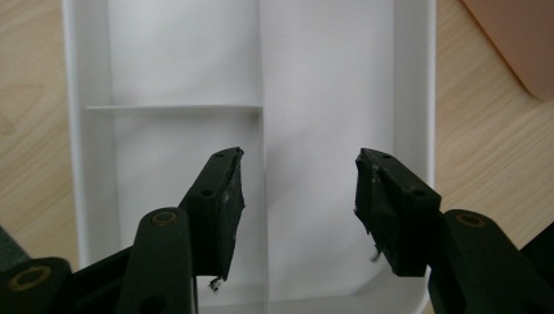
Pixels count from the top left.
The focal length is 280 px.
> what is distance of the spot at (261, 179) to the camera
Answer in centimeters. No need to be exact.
15
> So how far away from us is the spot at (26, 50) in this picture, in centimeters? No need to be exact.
14
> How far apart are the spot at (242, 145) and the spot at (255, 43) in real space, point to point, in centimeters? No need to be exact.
5
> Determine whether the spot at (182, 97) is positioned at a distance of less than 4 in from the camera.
No
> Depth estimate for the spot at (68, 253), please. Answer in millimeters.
147
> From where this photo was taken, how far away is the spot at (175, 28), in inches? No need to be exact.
6
